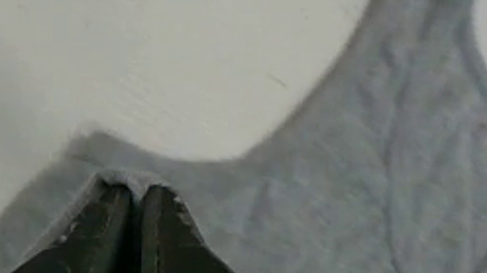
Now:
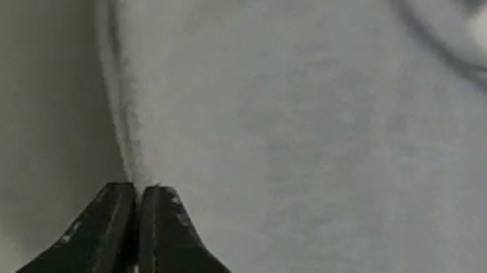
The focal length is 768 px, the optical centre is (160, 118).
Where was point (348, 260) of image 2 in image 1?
out of view
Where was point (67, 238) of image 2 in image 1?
on the gripper
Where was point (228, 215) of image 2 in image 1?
out of view
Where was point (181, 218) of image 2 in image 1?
on the gripper
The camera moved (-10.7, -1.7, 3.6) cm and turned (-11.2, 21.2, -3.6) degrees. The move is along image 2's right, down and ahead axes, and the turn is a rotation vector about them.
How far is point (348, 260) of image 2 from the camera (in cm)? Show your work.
Match in image 1: out of view, so can't triangulate
Depth by eye ~ 37.2 cm
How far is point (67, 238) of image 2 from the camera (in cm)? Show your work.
Match in image 1: it moves with the camera, so can't triangulate
Depth by eye ~ 11.2 cm
